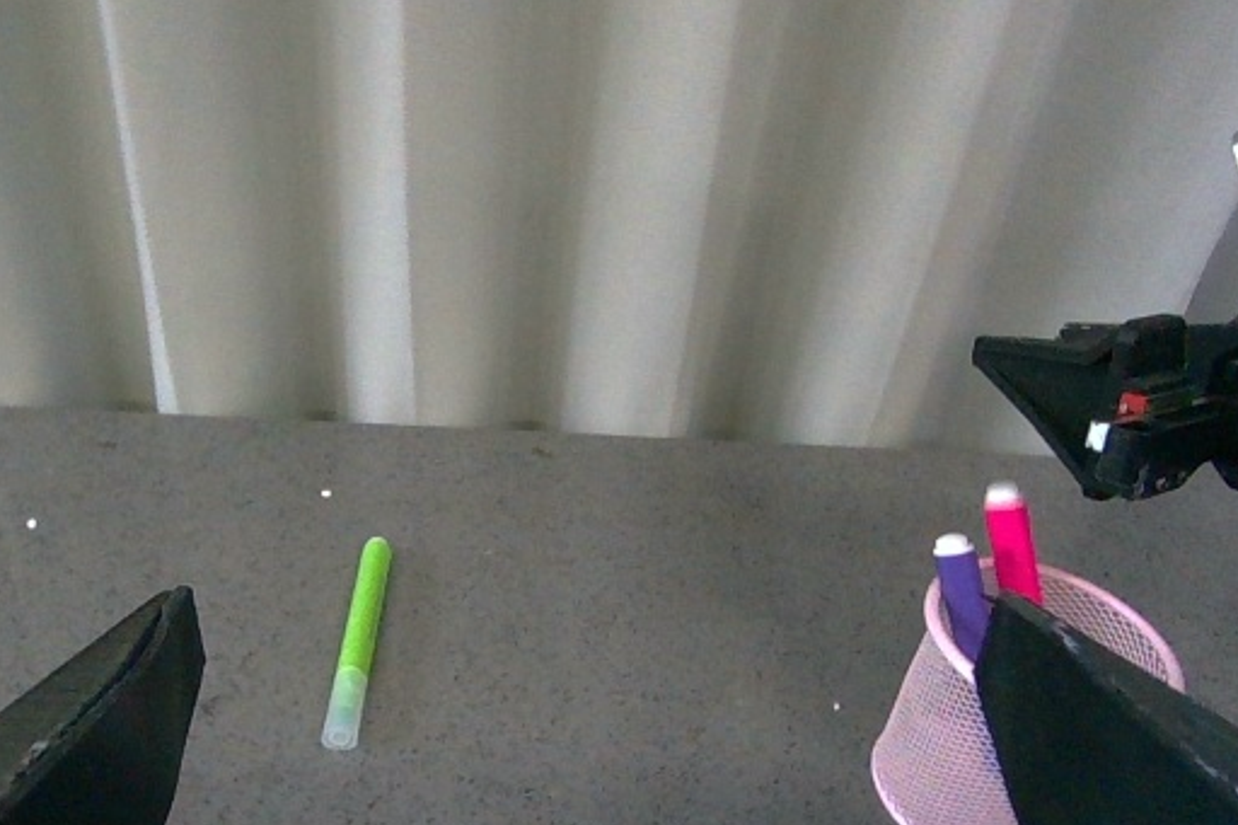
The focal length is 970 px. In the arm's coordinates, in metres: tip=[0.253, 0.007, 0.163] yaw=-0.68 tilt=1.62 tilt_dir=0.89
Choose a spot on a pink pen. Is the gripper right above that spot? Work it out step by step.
Pink pen: at (1007, 511)
Going straight down, the gripper lands: below the picture
Error right in the picture ~ 0.181 m
Error up in the picture ~ 0.211 m
Picture right, in the arm's axes = (cos(yaw), sin(yaw)) = (cos(-0.68), sin(-0.68)) = (0.778, -0.629)
Picture up, in the arm's axes = (-sin(yaw), cos(yaw)) = (0.629, 0.778)
Move = error right * picture right + error up * picture up = 0.181 * (0.778, -0.629) + 0.211 * (0.629, 0.778) = (0.274, 0.050) m
Goal = tip + move = (0.253, 0.007) + (0.274, 0.050) = (0.527, 0.057) m
Distance to move = sqrt(0.274**2 + 0.050**2) = 0.279 m
Lined up (within 0.02 m)? 0.279 >= 0.02, so no
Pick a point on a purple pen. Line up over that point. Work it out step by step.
Purple pen: at (958, 564)
Going straight down, the gripper lands: below the picture
Error right in the picture ~ 0.173 m
Error up in the picture ~ 0.217 m
Picture right, in the arm's axes = (cos(yaw), sin(yaw)) = (cos(-0.68), sin(-0.68)) = (0.778, -0.629)
Picture up, in the arm's axes = (-sin(yaw), cos(yaw)) = (0.629, 0.778)
Move = error right * picture right + error up * picture up = 0.173 * (0.778, -0.629) + 0.217 * (0.629, 0.778) = (0.271, 0.060) m
Goal = tip + move = (0.253, 0.007) + (0.271, 0.060) = (0.524, 0.067) m
Distance to move = sqrt(0.271**2 + 0.060**2) = 0.278 m
Lined up to begin with (within 0.02 m)? 0.278 >= 0.02, so no
